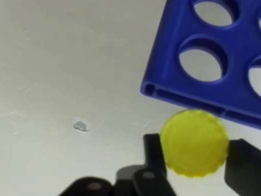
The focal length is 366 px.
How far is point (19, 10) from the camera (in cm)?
38.4
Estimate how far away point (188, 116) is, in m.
0.168
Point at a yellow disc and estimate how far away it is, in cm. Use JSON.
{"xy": [193, 143], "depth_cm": 16.6}
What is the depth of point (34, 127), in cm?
34.6
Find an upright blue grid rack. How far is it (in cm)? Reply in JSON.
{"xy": [161, 70], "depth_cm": 17.3}
